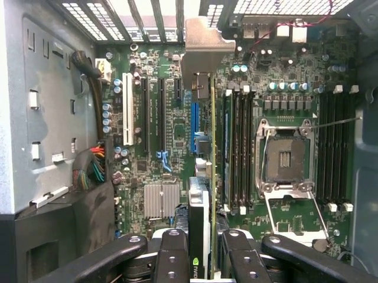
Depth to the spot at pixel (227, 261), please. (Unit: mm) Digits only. 89
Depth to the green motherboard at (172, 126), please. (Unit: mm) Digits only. 293
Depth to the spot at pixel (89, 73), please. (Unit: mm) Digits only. 232
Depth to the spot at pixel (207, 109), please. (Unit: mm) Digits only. 290
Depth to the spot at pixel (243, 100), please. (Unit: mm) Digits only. 288
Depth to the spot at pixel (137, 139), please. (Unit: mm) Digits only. 293
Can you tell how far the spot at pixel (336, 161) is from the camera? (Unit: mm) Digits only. 297
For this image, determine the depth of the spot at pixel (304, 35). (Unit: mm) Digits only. 260
